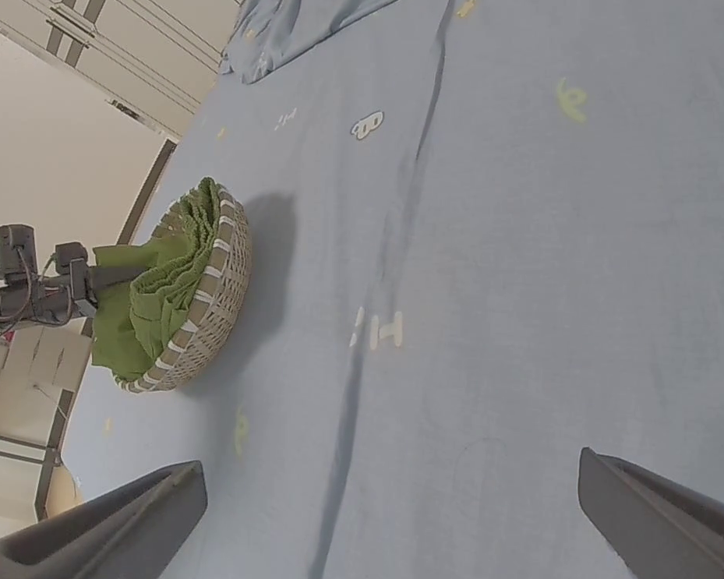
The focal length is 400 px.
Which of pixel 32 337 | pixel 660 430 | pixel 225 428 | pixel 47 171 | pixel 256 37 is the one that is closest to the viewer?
pixel 660 430

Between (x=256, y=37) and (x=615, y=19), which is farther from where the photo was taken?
(x=256, y=37)

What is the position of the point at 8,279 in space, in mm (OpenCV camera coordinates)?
(-417, -7, 386)

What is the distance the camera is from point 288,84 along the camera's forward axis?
67.0cm

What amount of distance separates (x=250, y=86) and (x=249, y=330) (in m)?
0.66

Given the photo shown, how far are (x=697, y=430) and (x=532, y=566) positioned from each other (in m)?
0.11

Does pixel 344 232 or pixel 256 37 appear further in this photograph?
pixel 256 37

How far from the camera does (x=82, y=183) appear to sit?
2.83 m

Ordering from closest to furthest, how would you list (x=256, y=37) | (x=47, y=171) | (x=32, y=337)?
(x=256, y=37)
(x=32, y=337)
(x=47, y=171)

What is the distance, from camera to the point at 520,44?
1.066ft

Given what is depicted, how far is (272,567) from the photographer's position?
0.29 metres

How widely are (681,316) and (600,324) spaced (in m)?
0.04

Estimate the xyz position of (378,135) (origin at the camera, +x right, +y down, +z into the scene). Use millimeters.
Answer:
(17, -165, 414)

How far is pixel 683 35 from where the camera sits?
0.704 feet

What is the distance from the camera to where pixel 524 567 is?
0.18 m

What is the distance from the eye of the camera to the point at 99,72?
1.67 meters

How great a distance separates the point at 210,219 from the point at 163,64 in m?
1.64

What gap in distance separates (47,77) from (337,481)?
146.89 inches

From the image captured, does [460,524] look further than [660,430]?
Yes

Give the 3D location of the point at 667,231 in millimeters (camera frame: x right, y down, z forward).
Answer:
(175, -31, 193)

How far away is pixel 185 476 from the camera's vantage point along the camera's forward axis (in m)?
0.08

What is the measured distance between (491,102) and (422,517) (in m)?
0.33

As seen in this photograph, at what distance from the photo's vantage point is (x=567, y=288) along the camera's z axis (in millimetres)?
225
